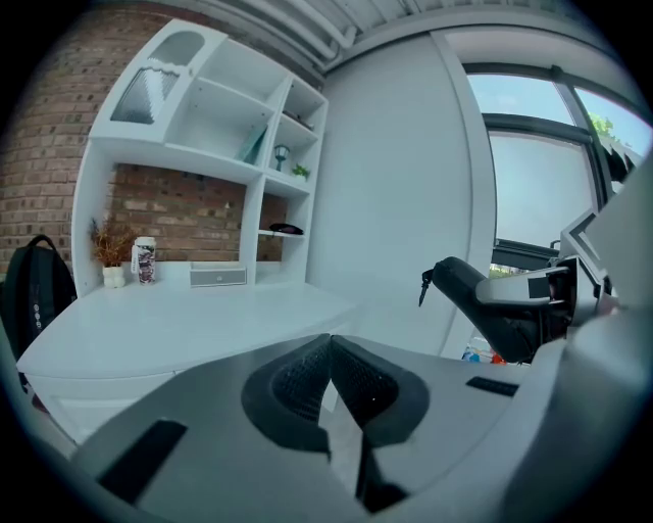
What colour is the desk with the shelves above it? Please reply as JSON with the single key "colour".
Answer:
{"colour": "white"}
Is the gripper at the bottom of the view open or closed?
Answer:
The gripper looks closed, with its two fingers meeting at the tips.
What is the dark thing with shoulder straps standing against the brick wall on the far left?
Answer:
A backpack
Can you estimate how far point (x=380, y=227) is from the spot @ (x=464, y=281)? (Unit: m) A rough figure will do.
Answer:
approx. 0.64 metres
